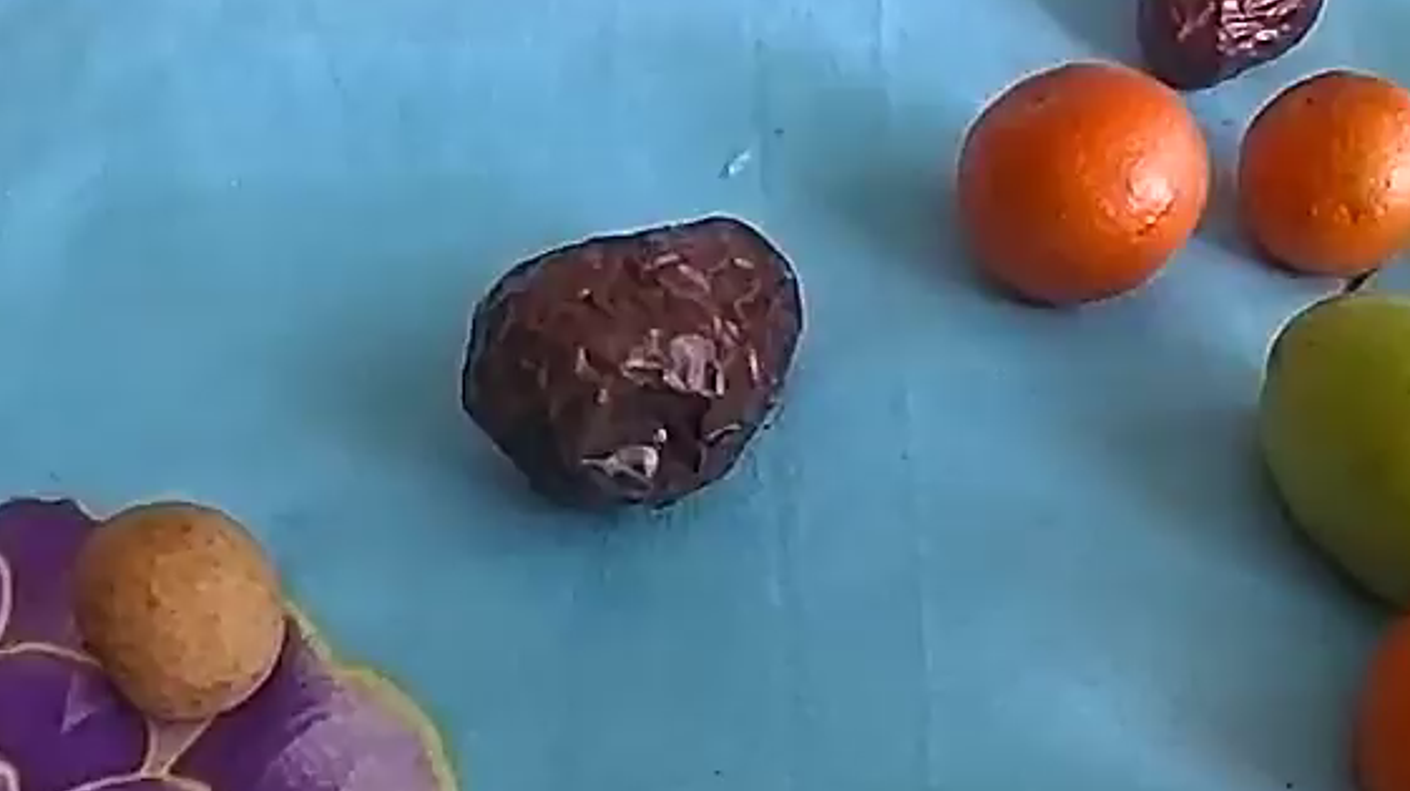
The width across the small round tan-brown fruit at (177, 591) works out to 0.02 m.
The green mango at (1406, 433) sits 0.17 m from the camera.
